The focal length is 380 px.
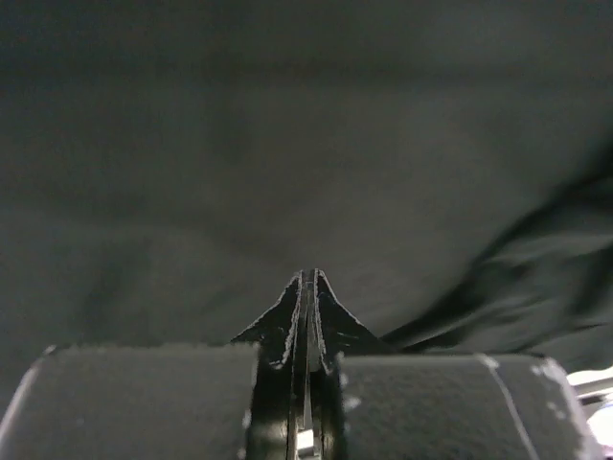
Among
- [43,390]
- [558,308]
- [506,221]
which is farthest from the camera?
[558,308]

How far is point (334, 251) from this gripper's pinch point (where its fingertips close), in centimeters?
8.9

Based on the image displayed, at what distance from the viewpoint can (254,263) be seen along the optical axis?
225mm

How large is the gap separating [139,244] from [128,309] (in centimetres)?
5.0

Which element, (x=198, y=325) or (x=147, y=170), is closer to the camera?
(x=147, y=170)

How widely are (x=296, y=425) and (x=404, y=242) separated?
19.7cm

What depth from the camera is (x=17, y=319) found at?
20.7cm

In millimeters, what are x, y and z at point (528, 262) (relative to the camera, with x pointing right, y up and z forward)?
(173, -24, 298)

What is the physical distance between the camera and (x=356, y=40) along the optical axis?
0.533 ft

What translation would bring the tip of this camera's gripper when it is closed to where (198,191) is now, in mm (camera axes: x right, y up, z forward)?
(-55, 39, 38)

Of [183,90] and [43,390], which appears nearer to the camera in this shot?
[43,390]

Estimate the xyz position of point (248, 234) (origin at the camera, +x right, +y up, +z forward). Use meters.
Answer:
(-0.036, -0.002, 0.212)

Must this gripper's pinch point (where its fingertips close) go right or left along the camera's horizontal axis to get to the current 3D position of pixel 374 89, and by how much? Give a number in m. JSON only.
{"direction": "right", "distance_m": 0.031}

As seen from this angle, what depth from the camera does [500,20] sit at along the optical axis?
173 millimetres

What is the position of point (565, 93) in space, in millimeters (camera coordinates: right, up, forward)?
(142, 77, 208)

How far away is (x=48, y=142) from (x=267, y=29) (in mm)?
103

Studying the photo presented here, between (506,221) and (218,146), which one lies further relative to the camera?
(506,221)

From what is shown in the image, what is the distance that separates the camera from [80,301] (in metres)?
0.210

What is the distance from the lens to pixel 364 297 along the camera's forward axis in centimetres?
27.2

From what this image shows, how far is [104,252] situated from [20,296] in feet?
0.174

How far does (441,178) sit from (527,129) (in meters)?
0.056

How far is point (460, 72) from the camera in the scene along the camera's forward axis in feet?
0.603

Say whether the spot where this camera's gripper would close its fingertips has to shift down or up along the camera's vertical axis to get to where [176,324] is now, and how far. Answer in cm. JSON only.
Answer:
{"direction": "down", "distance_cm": 4.1}

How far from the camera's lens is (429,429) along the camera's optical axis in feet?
0.097

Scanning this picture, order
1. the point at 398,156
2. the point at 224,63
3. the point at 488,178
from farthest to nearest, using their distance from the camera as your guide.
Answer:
1. the point at 488,178
2. the point at 398,156
3. the point at 224,63

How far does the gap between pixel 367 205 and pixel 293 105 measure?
2.99 inches

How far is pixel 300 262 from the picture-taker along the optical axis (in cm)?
23.5
